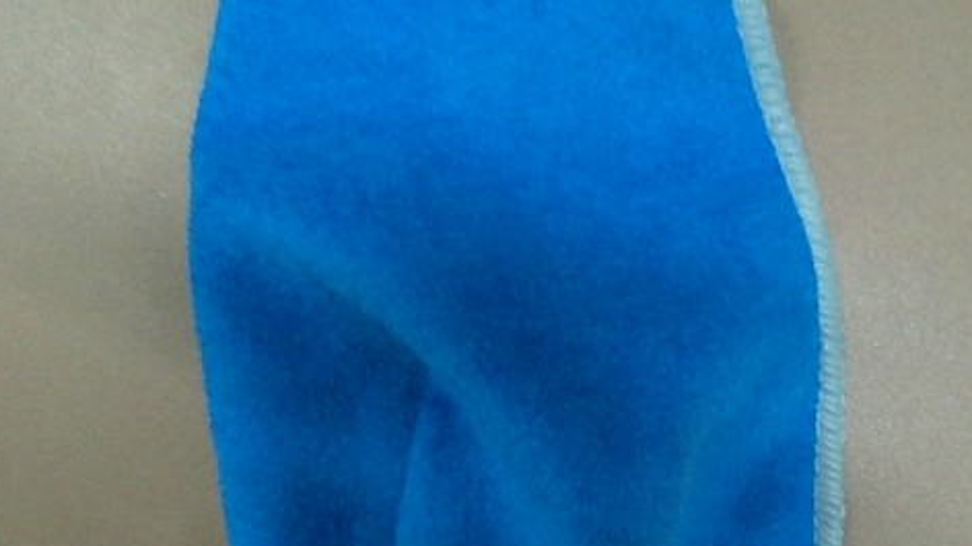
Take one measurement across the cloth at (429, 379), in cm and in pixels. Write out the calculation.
Real span ≈ 13.8 cm
Opposite edges: (206, 379), (841, 379)
Span in the image = 841 − 206 = 635 px
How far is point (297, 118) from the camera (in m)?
0.170
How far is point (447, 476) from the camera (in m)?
0.157
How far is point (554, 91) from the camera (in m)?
0.170
